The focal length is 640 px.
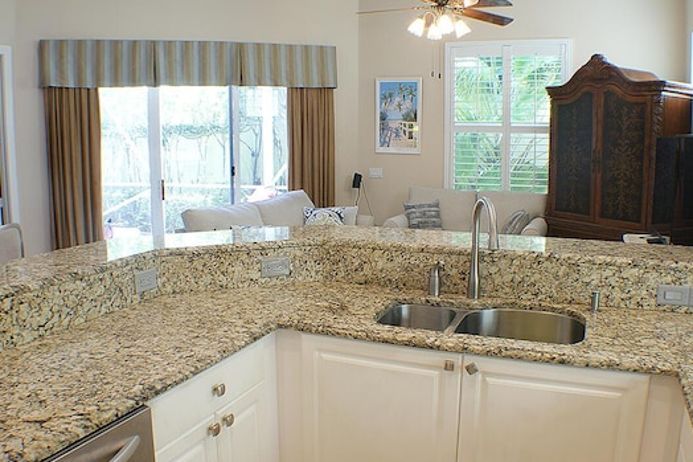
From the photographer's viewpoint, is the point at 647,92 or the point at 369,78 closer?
the point at 647,92

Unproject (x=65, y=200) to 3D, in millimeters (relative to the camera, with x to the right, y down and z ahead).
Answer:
(-2610, -283, 5924)

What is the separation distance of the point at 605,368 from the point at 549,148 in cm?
431

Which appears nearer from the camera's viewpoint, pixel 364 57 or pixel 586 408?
pixel 586 408

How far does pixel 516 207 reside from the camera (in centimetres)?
605

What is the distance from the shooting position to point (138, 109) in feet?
20.1

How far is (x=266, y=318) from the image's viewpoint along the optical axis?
207 cm

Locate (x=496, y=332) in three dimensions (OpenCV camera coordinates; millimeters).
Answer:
(524, 355, 2228)

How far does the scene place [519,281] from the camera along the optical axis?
7.43 feet

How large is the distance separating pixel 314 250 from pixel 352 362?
0.64m

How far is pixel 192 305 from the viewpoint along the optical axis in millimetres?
2206

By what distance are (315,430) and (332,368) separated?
0.76 ft

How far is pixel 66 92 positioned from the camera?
19.2ft

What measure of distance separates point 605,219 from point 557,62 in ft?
5.70

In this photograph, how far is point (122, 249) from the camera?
7.59 feet

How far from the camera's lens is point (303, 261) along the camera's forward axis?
2.53m

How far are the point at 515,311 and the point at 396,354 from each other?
20.5 inches

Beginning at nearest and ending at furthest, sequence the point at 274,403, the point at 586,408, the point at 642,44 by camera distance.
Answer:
the point at 586,408, the point at 274,403, the point at 642,44

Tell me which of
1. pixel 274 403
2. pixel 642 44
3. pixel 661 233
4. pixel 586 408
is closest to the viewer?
pixel 586 408

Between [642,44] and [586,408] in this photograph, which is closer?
[586,408]

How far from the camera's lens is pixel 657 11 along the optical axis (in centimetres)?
568

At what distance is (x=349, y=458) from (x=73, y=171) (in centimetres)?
479

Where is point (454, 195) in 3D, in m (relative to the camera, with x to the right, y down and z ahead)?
(1.07, -0.35, 6.31)
